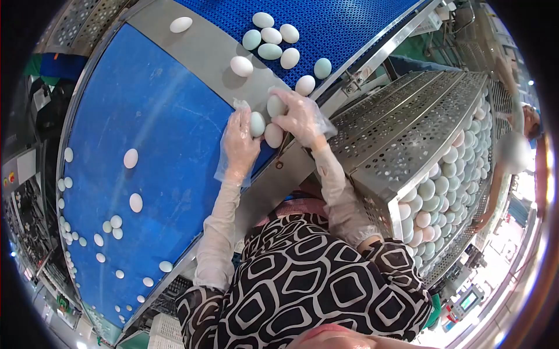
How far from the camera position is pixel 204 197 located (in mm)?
486

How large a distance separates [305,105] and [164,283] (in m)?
0.878

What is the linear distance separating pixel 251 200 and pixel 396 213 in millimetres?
366

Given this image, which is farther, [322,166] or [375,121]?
[375,121]

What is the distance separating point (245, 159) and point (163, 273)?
65.3cm

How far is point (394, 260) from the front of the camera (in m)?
0.214

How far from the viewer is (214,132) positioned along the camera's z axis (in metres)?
0.428

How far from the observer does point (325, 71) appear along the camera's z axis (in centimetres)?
39.8

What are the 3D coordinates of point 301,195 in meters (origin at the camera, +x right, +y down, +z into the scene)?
(0.083, 0.057, 0.566)

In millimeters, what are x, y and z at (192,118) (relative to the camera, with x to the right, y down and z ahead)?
(-212, -151, 404)

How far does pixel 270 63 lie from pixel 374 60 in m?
0.327

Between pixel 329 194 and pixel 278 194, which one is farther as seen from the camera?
pixel 278 194

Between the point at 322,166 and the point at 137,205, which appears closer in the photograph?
the point at 322,166

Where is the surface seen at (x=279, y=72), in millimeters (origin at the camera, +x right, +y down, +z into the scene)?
(11, -281, 416)

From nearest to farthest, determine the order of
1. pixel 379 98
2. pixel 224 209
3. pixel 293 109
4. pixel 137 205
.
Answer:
pixel 293 109 < pixel 224 209 < pixel 137 205 < pixel 379 98

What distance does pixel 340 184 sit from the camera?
0.361m

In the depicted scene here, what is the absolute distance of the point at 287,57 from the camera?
0.374m

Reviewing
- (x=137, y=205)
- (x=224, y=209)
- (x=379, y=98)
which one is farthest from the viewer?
(x=379, y=98)

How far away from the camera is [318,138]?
0.350 meters

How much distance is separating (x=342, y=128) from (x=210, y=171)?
45.8cm

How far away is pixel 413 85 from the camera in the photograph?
20.46 inches

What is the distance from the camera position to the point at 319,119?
0.356 m

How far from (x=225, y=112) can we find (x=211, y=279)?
1.232 ft
